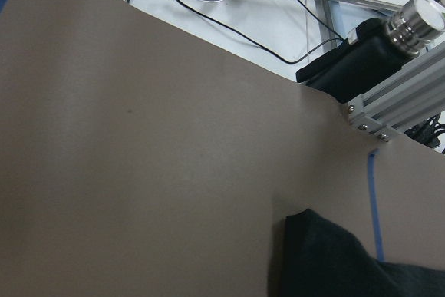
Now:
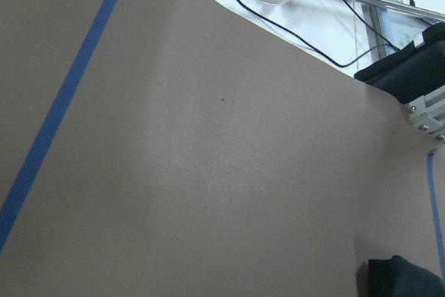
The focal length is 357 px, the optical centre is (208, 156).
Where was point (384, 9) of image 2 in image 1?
[336, 2]
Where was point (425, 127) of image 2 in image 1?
[364, 127]
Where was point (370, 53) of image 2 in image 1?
[322, 47]
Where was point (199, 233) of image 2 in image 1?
[91, 264]
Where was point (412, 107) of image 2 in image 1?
[350, 106]
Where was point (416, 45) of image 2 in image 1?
[350, 42]
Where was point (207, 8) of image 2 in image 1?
[117, 10]
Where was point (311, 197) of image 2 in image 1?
[231, 212]
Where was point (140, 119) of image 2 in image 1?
[24, 139]
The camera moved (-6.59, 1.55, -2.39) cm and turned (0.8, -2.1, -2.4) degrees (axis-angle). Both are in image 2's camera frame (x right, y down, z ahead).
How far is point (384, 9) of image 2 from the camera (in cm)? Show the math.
In image 1: (336, 2)
Lens distortion: small
With the camera's turn undone = (336, 2) rotated by (-0.8, 2.1, 2.4) degrees = (356, 12)
Parallax in x = 356 - 384 = -28 px
Pixels from centre = 356 - 208 = 148 px
Depth = (focal length * move right - pixels from centre * move ahead) / parallax = (357 * (-6.59) - 148 * (-2.39)) / (-28) = (-2352.63 - (-353.72)) / (-28) = -1998.91 / (-28) = 71.4 cm
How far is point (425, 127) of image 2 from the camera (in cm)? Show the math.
In image 1: (364, 127)
Lens distortion: small
With the camera's turn undone = (364, 127) rotated by (-0.8, 2.1, 2.4) degrees = (381, 138)
Parallax in x = 381 - 425 = -44 px
Pixels from centre = 381 - 208 = 173 px
Depth = (focal length * move right - pixels from centre * move ahead) / parallax = (357 * (-6.59) - 173 * (-2.39)) / (-44) = (-2352.63 - (-413.47)) / (-44) = -1939.16 / (-44) = 44.1 cm
